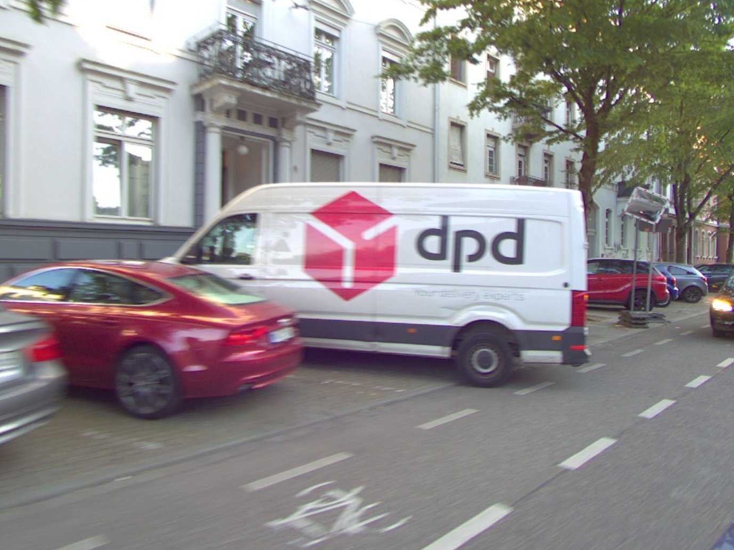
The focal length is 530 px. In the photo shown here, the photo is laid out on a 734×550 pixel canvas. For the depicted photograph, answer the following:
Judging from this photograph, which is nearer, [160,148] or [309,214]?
[309,214]

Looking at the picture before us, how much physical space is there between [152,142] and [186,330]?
24.5ft

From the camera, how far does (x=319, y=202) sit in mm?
7310

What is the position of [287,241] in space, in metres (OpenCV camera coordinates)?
(-1.11, -0.45, 7.34)

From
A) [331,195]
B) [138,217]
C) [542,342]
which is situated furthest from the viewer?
[138,217]

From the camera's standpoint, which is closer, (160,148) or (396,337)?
(396,337)

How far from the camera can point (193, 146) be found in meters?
11.4

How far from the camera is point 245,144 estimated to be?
13.9 metres

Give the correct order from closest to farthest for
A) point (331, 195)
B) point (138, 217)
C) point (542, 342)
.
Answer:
point (542, 342) → point (331, 195) → point (138, 217)

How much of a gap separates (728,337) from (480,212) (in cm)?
787

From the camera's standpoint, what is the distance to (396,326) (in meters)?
7.08

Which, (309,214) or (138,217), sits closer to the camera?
(309,214)

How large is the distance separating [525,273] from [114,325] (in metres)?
4.85

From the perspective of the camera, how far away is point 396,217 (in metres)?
7.17

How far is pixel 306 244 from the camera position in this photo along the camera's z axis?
7.30 m

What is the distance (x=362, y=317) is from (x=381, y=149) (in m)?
9.89

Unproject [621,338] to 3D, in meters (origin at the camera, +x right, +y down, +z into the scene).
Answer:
(5.22, 1.26, 11.44)

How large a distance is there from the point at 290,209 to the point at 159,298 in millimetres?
2727

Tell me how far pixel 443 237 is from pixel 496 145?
52.2 feet

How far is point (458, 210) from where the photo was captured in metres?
7.04

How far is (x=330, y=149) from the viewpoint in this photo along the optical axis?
48.1 feet

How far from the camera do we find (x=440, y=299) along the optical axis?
701 cm

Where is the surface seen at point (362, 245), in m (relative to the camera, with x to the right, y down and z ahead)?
(-0.07, -0.39, 7.20)
